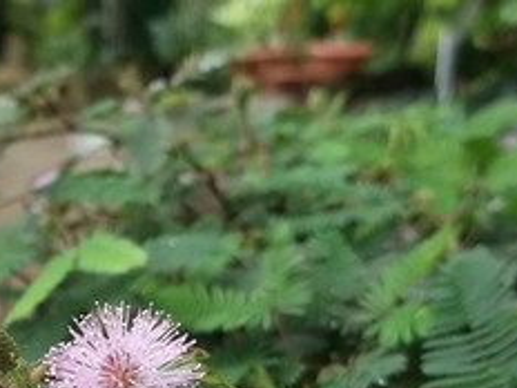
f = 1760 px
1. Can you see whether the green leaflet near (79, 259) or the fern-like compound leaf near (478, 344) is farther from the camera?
The green leaflet is deeper.
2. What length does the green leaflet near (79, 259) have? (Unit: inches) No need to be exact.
Best guess, 1 in.
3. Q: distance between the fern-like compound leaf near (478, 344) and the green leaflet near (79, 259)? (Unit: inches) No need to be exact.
Looks like 3 in.
